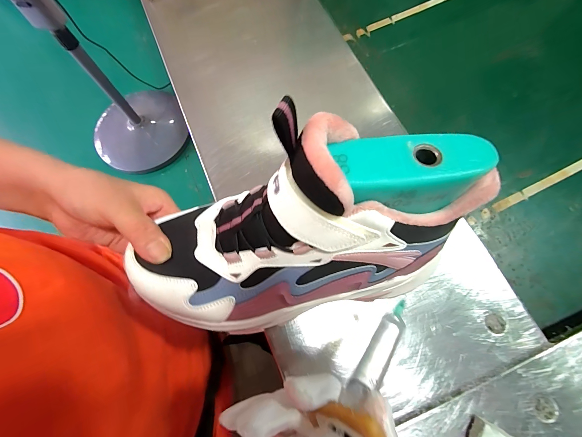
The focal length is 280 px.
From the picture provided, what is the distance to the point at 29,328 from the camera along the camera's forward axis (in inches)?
6.82

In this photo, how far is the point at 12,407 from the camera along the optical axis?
0.156 m

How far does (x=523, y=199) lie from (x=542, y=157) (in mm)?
61

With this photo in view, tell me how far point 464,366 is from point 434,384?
3.2 centimetres

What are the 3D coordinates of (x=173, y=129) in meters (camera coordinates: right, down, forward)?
(-0.556, -0.422, 1.311)

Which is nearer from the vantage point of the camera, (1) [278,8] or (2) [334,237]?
(2) [334,237]

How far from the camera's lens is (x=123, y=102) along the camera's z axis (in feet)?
3.757

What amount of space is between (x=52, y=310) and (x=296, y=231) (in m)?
0.177

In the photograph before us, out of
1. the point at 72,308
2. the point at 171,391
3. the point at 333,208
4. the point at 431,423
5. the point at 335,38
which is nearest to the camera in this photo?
the point at 333,208

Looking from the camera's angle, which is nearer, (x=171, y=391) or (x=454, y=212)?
(x=454, y=212)

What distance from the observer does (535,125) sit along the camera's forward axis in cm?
35.3

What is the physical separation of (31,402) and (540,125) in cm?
55.6

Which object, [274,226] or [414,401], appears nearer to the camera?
[274,226]

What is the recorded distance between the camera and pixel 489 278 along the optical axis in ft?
0.917

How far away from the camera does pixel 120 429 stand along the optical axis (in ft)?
0.666

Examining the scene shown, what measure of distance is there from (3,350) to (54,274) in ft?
0.175

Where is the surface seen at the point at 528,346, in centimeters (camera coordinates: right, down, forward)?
(21.7, 11.7, 25.3)

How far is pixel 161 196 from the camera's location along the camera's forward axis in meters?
0.253

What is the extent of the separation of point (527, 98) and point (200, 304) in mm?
472

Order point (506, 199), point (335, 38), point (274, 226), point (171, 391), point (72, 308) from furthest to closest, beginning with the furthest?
point (335, 38), point (506, 199), point (171, 391), point (72, 308), point (274, 226)

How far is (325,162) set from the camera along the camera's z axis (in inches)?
4.87

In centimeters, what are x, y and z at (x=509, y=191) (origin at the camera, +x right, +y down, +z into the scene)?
(26.4, -3.3, 33.5)

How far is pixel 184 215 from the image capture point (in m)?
0.229
